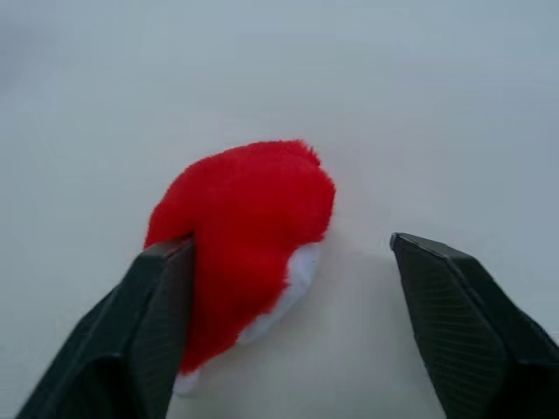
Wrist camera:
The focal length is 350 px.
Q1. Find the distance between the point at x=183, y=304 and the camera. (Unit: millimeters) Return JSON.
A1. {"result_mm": 81}

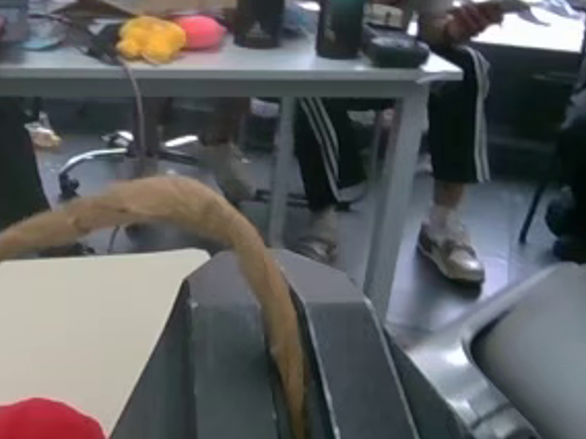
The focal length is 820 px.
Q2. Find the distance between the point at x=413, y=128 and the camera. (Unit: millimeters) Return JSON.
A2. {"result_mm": 1110}

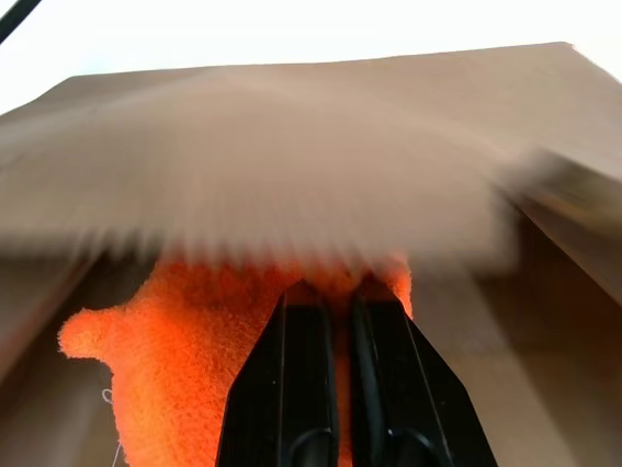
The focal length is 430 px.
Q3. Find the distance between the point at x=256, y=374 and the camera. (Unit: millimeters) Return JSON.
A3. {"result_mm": 66}

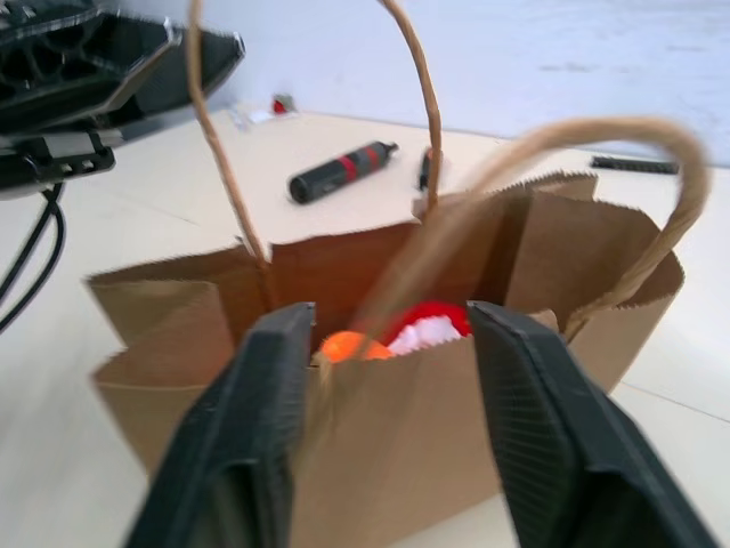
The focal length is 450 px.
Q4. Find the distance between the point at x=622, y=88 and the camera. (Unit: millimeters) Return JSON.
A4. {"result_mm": 557}

